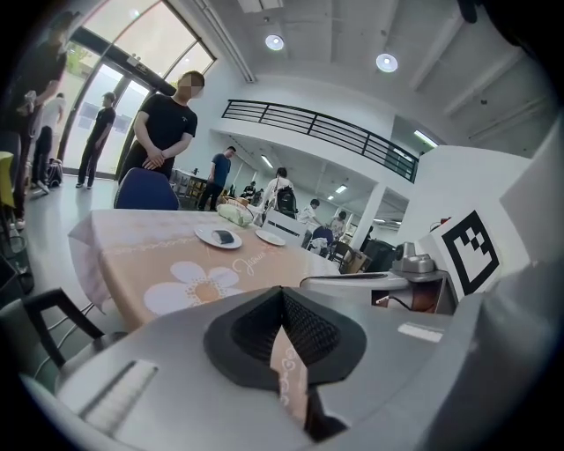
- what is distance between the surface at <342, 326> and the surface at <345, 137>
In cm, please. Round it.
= 393
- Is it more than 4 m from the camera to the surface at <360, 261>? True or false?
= false
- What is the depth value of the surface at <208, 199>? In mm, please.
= 3162
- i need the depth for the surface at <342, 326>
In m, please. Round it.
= 0.05
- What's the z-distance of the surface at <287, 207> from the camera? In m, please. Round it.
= 1.85
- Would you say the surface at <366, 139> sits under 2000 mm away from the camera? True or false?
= false
